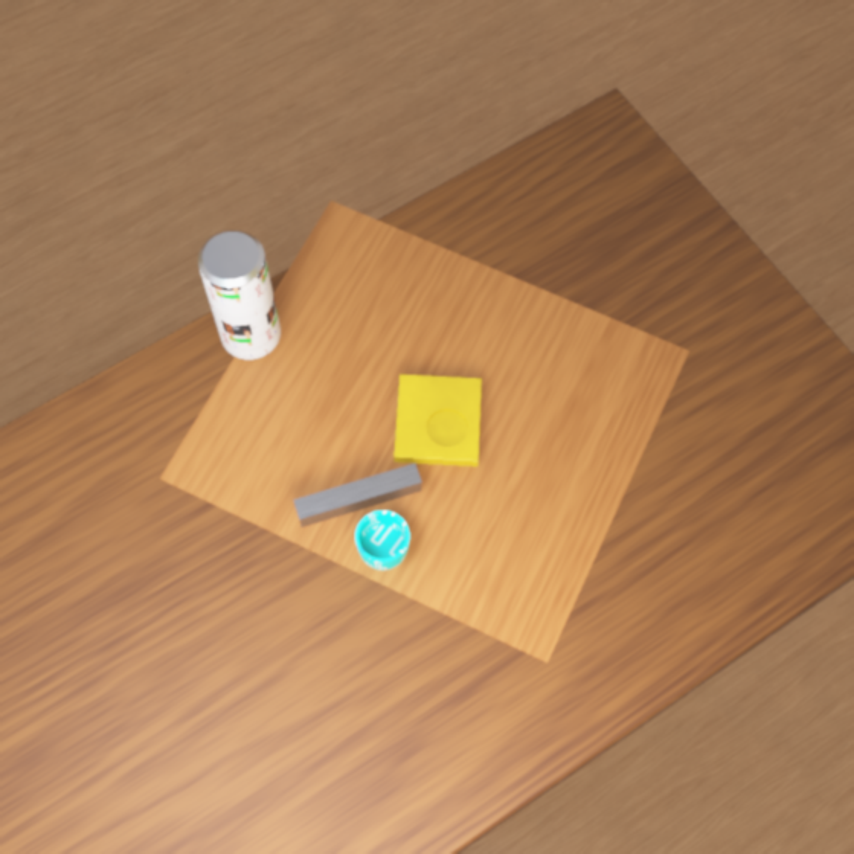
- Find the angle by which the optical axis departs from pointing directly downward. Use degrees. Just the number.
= 24
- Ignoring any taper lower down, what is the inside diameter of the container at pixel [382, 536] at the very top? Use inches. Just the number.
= 1.5
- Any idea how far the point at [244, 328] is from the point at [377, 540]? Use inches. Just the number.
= 8.2
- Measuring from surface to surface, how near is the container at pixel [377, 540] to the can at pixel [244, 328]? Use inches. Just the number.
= 7.2
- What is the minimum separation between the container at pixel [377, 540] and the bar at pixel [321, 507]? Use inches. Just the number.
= 0.6
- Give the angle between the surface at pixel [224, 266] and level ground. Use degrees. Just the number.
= 0
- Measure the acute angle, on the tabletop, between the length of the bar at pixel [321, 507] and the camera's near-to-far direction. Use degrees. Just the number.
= 71
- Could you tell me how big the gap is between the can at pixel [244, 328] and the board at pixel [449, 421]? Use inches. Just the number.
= 4.5
